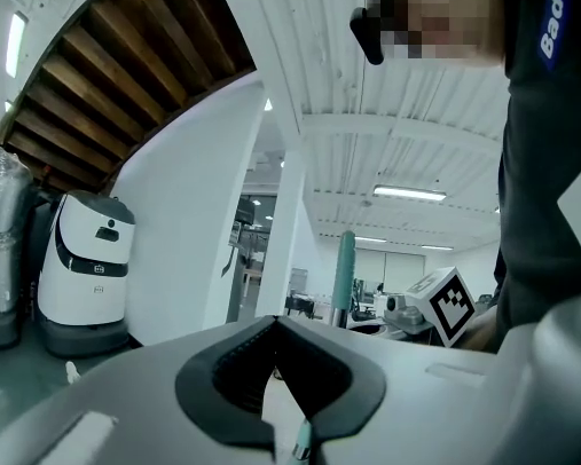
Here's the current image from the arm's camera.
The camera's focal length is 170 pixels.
depth of the spot at <419, 333>
0.14m

How far away does the spot at <311, 127> sit from the point where this was shot?
1.75m

How far back from the lens is the spot at <252, 252>?
7.69m

If I'm looking through this camera, how far away is the spot at <406, 263>?
5.11m

From where this photo was taken, how far away is the spot at <140, 223>?
1.12m

Compare the depth of the spot at <364, 104> and the spot at <212, 187>; which is closer to the camera?
the spot at <212, 187>

dist the spot at <364, 104> to the spot at <212, 187>?
1.73m

